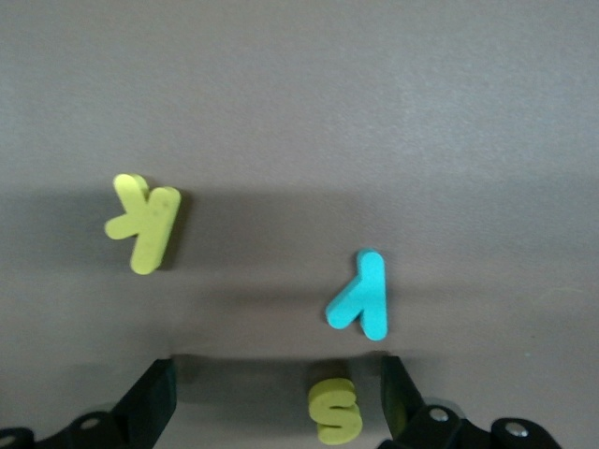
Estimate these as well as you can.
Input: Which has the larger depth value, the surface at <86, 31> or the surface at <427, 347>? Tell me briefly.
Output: Probably the surface at <427, 347>.
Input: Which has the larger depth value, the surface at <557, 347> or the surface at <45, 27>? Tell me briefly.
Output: Probably the surface at <557, 347>.
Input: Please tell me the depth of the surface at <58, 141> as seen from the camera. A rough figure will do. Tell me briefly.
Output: 13cm or so.
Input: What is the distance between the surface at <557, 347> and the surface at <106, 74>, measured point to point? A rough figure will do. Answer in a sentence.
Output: That's roughly 21cm.
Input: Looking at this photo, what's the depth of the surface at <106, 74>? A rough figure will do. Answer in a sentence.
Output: That's 13cm.
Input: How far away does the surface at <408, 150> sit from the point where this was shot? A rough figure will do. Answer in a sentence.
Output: I'd say 14cm.
